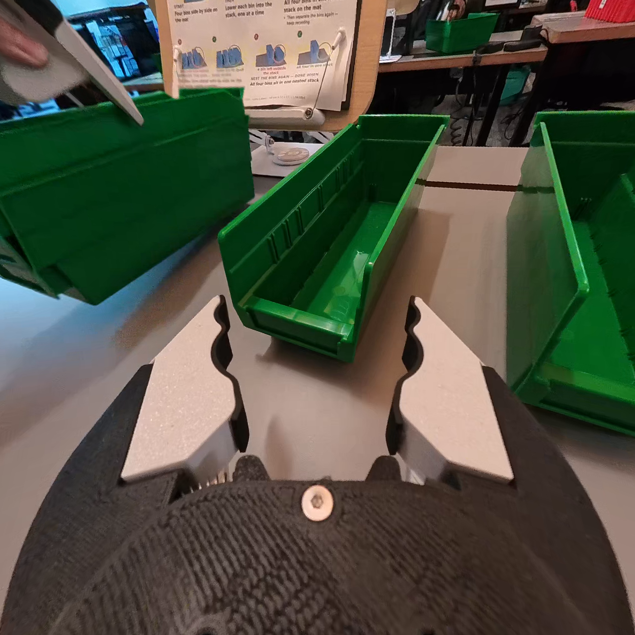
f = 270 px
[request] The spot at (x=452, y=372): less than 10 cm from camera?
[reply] Yes.
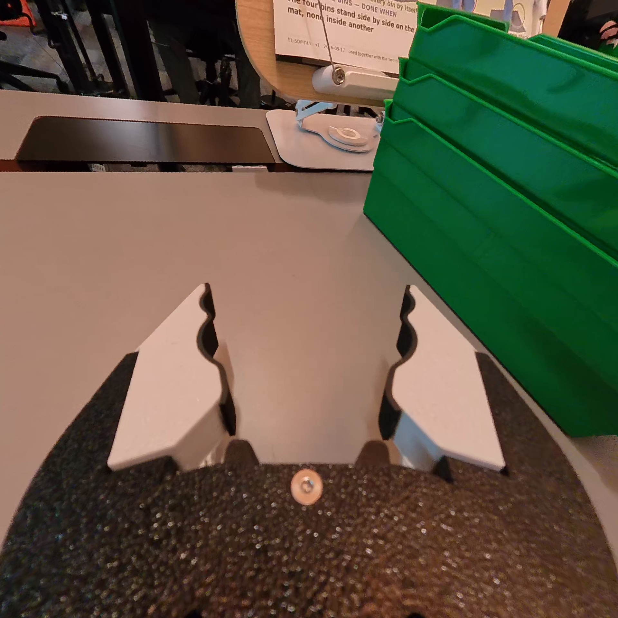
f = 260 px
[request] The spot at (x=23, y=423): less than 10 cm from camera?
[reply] No.
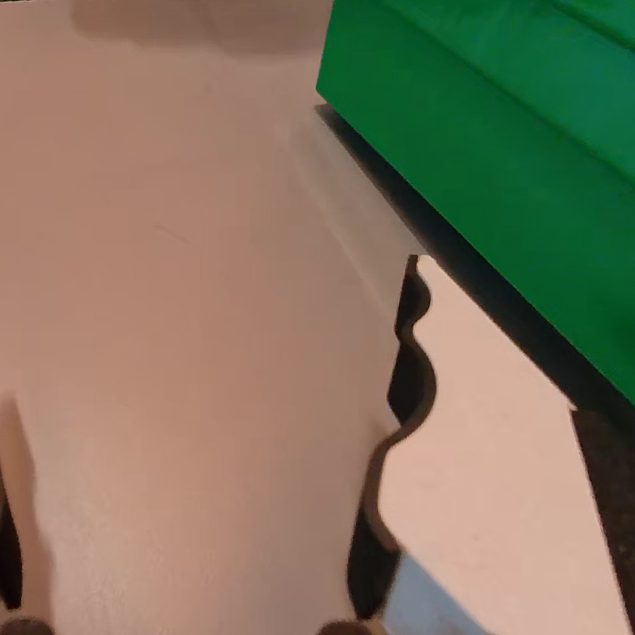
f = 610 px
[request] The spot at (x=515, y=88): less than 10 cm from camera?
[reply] No.
